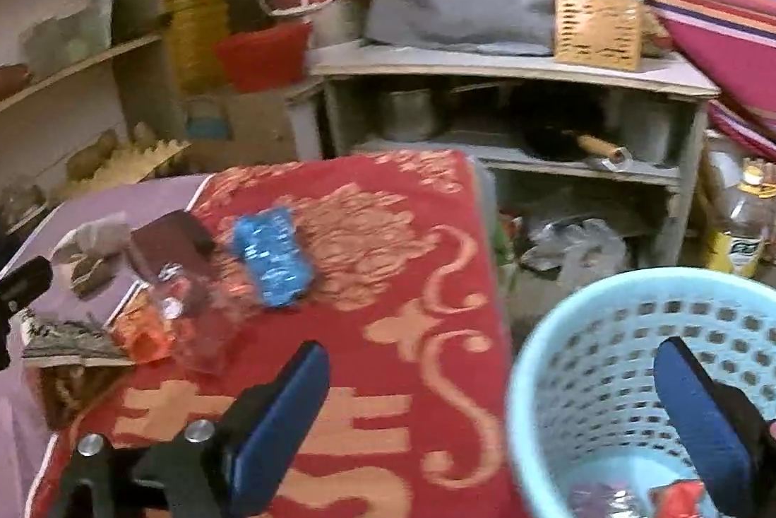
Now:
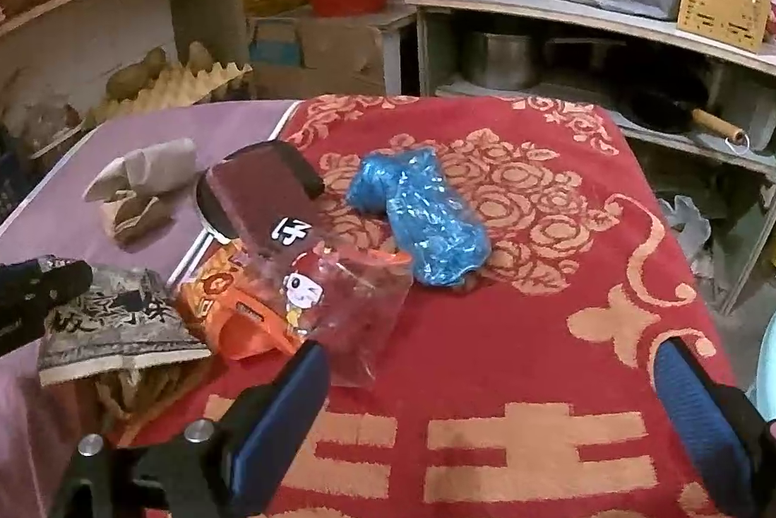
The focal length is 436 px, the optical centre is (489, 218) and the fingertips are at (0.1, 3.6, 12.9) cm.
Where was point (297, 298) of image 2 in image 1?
[167, 313]
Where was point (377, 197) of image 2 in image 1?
[245, 247]
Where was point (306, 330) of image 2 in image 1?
[174, 337]
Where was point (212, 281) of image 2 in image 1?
[133, 313]
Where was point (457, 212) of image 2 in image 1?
[292, 252]
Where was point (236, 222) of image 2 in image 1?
[145, 271]
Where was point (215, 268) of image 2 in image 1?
[136, 305]
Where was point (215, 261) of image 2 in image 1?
[137, 301]
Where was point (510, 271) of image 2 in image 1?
[336, 294]
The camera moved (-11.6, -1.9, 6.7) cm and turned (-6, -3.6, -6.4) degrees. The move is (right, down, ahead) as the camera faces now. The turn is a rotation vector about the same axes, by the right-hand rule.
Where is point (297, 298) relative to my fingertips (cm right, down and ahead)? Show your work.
Match in image 1: (167, 313)
Lens distortion: too large to triangulate
Depth ≈ 17.1 cm
Right of the camera ≈ -8.2 cm
Down from the camera ≈ 3.4 cm
From the fingertips = (right, down, depth) - fingertips = (-8.2, 3.4, 17.1) - (0.1, 3.6, 12.9) = (-8.3, -0.2, 4.2) cm
Would closing now pinch that exact spot? no
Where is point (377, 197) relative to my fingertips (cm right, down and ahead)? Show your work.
Match in image 1: (245, 247)
Lens distortion: too large to triangulate
Depth ≈ 28.1 cm
Right of the camera ≈ -7.4 cm
Down from the camera ≈ -1.4 cm
From the fingertips = (right, down, depth) - fingertips = (-7.4, -1.4, 28.1) - (0.1, 3.6, 12.9) = (-7.5, -5.0, 15.2) cm
Would closing now pinch that exact spot? no
